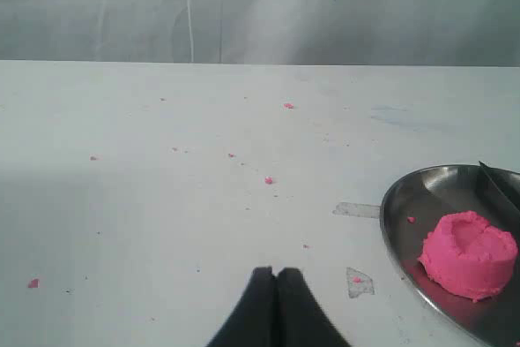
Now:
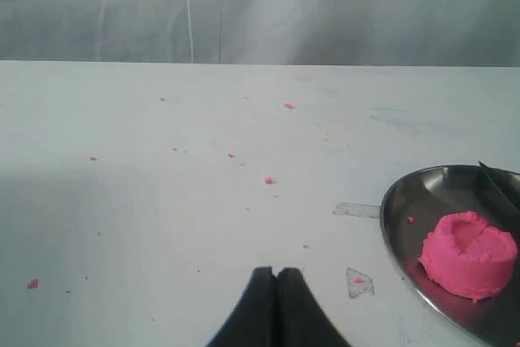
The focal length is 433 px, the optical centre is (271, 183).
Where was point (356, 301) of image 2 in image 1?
[356, 301]
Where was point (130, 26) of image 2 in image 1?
[130, 27]
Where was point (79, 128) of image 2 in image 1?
[79, 128]
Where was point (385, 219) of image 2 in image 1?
[385, 219]
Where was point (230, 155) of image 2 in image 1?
[230, 155]
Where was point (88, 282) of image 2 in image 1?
[87, 282]
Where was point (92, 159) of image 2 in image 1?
[92, 159]
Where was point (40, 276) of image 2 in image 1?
[40, 276]
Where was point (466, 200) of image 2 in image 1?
[466, 200]
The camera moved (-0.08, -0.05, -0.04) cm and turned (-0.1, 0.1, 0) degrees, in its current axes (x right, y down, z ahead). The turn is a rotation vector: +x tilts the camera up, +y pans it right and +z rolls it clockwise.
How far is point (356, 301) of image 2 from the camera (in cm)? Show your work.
Same point in image 1: (356, 301)
Lens distortion: small
Without the rotation = (356, 301) rotated by (0.1, -0.1, 0) degrees = (355, 300)
Parallax in x = 355 - 356 = -1 px, too small to triangulate
Estimated depth: about 32.5 cm
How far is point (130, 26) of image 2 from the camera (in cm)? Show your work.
Same point in image 1: (130, 27)
Lens distortion: small
Without the rotation = (130, 27) rotated by (0.1, -0.1, 0) degrees = (129, 26)
Parallax in x = 129 - 130 = -1 px, too small to triangulate
Estimated depth: about 67.5 cm
